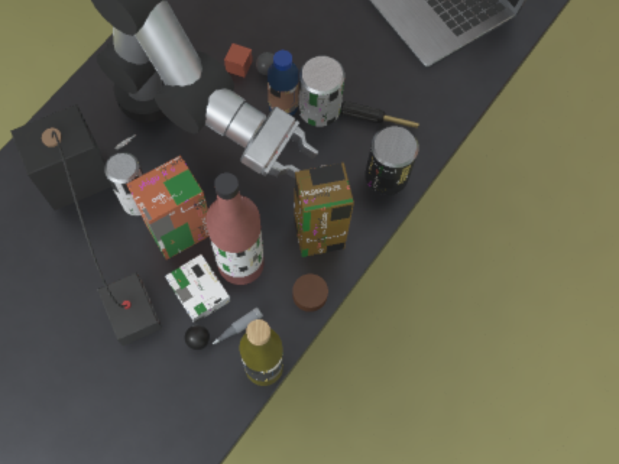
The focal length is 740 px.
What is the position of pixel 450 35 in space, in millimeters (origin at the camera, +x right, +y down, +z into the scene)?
(253, -354, 1370)

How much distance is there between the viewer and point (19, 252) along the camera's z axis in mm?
1207

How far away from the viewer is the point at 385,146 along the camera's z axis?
3.845 feet

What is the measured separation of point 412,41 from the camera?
136.4 centimetres

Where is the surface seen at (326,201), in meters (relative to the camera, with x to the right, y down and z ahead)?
(0.023, -0.042, 1.049)

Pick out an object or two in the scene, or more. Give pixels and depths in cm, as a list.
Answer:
- box (323, 208): 104.7 cm
- can (321, 90): 120.7 cm
- cylinder (310, 292): 116.9 cm

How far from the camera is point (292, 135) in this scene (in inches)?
45.33

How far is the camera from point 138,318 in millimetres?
1125

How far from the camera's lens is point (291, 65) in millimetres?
1200

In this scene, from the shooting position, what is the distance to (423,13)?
1386mm

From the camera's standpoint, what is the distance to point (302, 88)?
4.012 ft

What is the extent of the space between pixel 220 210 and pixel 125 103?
1.325 ft
